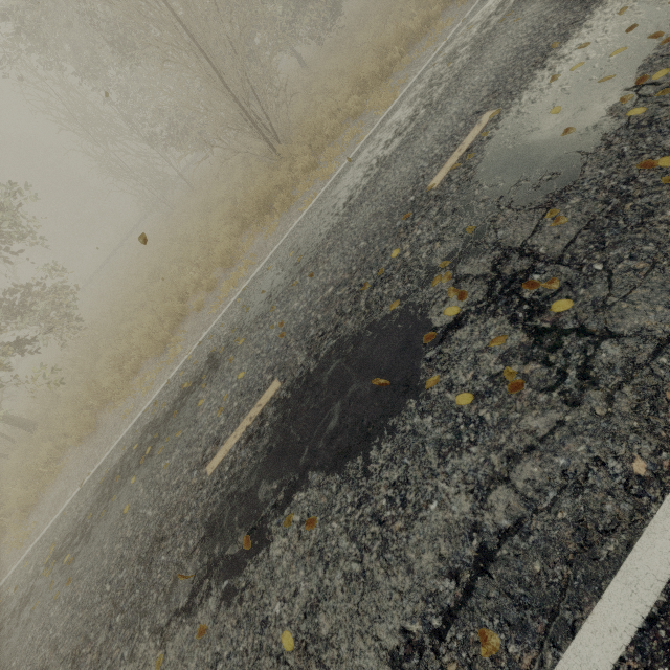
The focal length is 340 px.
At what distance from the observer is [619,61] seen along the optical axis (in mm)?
3857

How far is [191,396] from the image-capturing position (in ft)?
19.7

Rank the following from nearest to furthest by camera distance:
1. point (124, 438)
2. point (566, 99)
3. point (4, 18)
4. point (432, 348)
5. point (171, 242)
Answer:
point (432, 348) → point (566, 99) → point (124, 438) → point (4, 18) → point (171, 242)

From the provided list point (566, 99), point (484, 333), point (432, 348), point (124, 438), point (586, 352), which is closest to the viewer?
point (586, 352)

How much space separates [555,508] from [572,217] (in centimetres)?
257

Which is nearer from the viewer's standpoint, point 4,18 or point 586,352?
point 586,352

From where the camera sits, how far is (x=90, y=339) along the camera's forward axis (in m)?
14.3

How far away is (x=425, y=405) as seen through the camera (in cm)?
303

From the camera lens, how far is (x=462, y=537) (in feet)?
7.68

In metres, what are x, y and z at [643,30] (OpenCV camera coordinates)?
(3.57, -3.52, 3.88)

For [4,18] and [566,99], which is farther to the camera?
[4,18]

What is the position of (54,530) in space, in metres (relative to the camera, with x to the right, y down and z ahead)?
(-5.55, 3.87, 6.64)

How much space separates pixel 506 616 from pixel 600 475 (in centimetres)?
103

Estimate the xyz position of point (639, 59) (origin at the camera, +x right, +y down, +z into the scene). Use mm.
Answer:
(3353, -3041, 3693)

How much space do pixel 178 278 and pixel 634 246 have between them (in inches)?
456

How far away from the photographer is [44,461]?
937cm

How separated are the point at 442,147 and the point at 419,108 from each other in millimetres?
2162

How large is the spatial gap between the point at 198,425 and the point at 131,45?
16.5m

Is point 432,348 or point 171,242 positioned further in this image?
point 171,242

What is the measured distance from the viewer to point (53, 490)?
8.46 meters

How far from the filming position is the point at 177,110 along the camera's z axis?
57.2 feet

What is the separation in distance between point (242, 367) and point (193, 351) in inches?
99.7

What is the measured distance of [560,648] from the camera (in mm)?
1824
